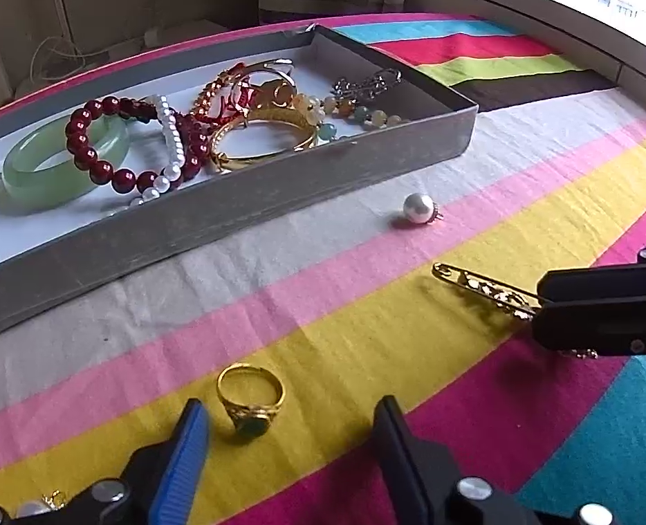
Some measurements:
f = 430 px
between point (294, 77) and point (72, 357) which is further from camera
point (294, 77)

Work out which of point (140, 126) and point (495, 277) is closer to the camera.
point (495, 277)

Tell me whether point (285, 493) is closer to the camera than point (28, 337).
yes

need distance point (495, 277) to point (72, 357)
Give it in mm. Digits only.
171

